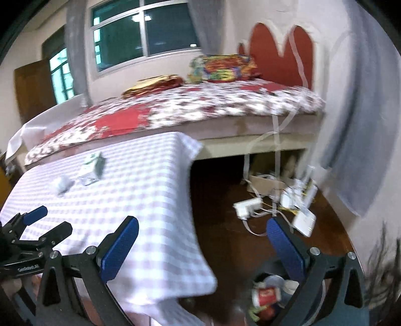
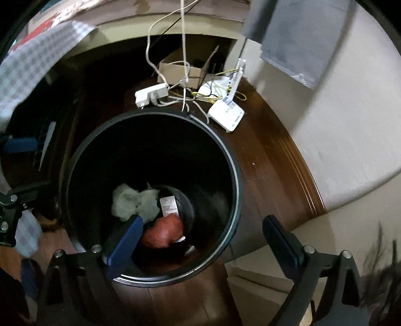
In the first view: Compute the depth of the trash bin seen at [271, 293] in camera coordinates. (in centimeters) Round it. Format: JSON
{"value_cm": 32}
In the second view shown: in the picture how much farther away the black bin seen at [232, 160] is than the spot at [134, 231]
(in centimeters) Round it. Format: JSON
{"value_cm": 11}
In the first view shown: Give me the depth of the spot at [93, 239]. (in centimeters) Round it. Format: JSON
{"value_cm": 22}
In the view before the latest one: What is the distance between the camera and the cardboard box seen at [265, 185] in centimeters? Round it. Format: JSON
{"value_cm": 77}
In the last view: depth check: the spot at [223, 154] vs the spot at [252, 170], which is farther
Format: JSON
{"value": "spot at [252, 170]"}
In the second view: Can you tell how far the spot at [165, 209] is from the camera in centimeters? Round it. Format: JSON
{"value_cm": 34}
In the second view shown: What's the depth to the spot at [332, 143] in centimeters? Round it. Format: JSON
{"value_cm": 32}
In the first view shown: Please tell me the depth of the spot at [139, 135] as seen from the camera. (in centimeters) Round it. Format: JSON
{"value_cm": 56}
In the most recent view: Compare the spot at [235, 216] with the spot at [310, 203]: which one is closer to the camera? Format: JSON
{"value": "spot at [235, 216]"}
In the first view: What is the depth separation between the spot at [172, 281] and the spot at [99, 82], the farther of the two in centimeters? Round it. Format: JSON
{"value_cm": 141}
